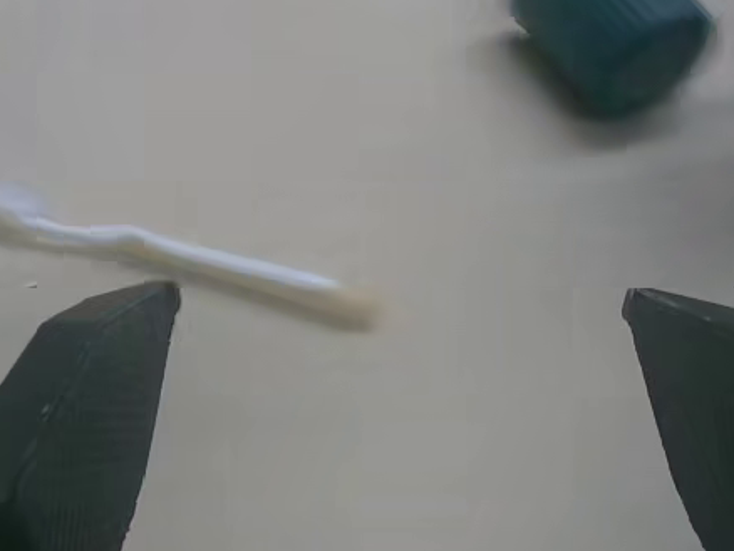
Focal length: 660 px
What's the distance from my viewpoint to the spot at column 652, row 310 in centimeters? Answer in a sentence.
It's roughly 9.4cm from the lens.

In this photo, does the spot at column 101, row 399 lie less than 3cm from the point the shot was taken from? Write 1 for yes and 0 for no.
0

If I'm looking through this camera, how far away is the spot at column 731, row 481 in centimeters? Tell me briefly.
7.4cm from the camera.

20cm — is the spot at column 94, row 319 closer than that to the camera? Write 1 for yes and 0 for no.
1

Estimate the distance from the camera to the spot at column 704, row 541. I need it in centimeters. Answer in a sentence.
I'd say 7.8cm.

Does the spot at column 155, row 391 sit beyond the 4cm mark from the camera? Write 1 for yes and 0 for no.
1

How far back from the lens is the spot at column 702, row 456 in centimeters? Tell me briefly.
Estimated at 7.9cm.

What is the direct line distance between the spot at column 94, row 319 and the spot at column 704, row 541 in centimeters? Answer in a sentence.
That's roughly 7.6cm.

